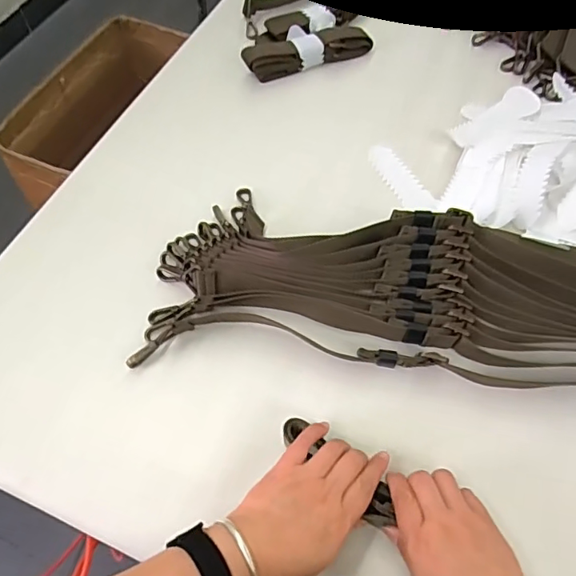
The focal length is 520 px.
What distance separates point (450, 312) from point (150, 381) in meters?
0.320

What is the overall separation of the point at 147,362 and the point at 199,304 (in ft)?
0.269

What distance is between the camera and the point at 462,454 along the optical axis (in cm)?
50.0

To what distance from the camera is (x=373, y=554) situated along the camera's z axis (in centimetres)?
44.6

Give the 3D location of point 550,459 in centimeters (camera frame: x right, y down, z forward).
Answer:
(24.9, 16.2, 49.2)

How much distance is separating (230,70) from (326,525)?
2.139 feet

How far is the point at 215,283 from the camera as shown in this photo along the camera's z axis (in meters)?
0.571

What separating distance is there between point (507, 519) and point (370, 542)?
0.132 metres

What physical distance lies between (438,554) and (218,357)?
0.284 metres

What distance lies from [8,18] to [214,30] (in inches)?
75.39

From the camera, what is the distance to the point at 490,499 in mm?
484

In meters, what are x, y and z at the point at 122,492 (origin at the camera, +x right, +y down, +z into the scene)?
(-0.152, 0.187, 0.476)

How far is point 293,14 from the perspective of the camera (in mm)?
809

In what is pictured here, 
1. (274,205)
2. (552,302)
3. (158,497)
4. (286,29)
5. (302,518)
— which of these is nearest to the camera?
(302,518)

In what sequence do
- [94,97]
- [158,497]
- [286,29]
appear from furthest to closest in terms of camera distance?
[94,97], [286,29], [158,497]

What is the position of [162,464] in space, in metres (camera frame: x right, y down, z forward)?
(-0.120, 0.168, 0.496)

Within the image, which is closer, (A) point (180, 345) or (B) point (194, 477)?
(B) point (194, 477)

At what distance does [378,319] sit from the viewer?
0.536 m

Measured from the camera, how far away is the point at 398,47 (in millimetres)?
807

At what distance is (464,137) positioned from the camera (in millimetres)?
696

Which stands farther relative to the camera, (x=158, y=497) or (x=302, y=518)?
(x=158, y=497)

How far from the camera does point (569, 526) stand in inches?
18.36

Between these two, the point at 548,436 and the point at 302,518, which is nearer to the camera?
the point at 302,518
